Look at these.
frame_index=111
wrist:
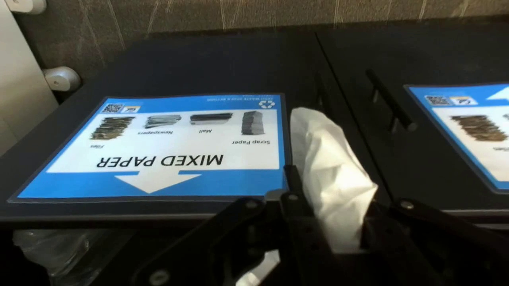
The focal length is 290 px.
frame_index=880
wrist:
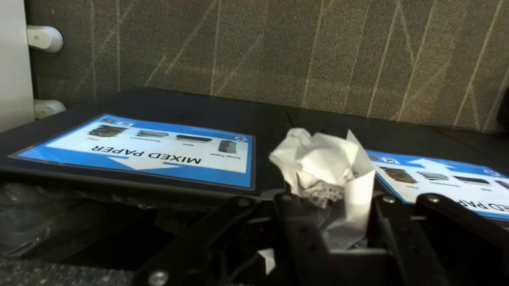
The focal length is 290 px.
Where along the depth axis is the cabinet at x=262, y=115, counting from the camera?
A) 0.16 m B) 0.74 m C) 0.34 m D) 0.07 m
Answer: B
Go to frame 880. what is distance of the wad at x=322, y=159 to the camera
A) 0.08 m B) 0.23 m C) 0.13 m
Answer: C
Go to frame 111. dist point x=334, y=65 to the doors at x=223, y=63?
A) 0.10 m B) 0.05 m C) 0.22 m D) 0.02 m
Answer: C
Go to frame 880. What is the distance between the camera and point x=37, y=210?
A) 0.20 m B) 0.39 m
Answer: B
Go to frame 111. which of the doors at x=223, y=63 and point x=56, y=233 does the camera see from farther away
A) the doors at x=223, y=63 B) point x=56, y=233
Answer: A
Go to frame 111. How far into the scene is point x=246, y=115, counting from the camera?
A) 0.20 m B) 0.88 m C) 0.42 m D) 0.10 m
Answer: C
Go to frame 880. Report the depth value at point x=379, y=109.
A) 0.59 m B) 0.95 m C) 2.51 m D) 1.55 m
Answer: B
